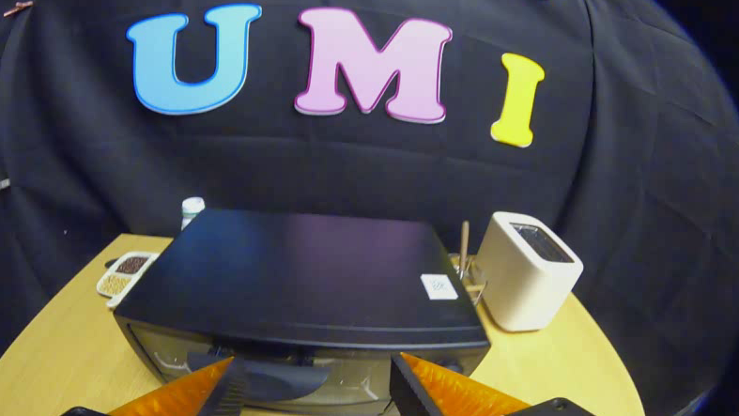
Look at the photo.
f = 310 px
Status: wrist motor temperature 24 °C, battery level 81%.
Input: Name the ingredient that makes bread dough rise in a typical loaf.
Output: Yeast
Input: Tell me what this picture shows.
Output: A robot's gripper faces a black oven-like appliance with a white box-shaped item to its right, in front of a dark cloth backdrop decorated with large letters.
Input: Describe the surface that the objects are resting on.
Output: They are on a light yellowish wood-coloured table with a curved edge.
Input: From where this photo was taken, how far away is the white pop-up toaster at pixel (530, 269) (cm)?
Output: 41.9
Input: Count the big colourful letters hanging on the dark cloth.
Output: There are three big letters on the cloth.
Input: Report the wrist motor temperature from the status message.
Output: 24 °C
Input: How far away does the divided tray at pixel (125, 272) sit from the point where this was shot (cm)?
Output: 43.8
